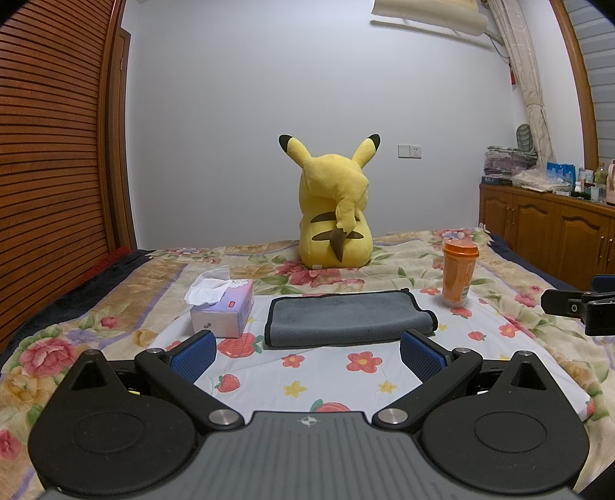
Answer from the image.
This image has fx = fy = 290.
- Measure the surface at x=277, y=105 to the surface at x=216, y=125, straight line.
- 0.42 meters
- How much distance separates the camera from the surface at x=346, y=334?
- 0.46 meters
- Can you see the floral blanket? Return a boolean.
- true
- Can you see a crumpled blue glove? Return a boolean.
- false
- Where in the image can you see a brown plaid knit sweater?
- not visible
